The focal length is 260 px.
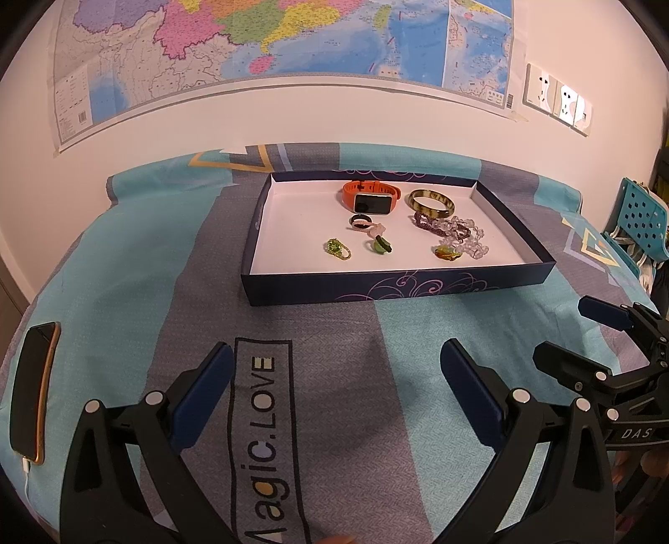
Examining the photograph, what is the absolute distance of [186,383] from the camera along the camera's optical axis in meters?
0.071

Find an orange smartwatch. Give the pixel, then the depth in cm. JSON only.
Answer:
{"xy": [370, 197], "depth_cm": 27.1}

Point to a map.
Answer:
[272, 46]

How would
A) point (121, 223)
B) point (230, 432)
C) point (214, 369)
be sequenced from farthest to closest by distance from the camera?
point (121, 223) > point (230, 432) > point (214, 369)

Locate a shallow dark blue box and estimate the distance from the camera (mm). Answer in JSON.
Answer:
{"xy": [402, 287], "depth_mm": 188}

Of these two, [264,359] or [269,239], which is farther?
[269,239]

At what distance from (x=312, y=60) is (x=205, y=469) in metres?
0.449

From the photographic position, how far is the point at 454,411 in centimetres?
13.0

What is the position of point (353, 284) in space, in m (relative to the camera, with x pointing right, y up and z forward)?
(0.012, -0.010, 0.181)

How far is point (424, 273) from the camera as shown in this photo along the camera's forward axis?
7.05 inches

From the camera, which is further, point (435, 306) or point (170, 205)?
point (170, 205)

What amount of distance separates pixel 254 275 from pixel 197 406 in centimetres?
10.7

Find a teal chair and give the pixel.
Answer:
(640,222)

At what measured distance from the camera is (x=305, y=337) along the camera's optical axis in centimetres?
17.0

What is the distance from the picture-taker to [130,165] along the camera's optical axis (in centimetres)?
33.4

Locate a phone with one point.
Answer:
(34, 389)

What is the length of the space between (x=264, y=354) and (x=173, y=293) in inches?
4.06

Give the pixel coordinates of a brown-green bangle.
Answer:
(432, 202)

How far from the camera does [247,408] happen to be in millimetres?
129

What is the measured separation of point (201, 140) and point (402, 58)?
0.340 meters

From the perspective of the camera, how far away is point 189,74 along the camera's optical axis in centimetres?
25.8

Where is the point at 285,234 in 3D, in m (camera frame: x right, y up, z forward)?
(-0.050, 0.035, 0.250)

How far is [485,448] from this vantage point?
0.109 m
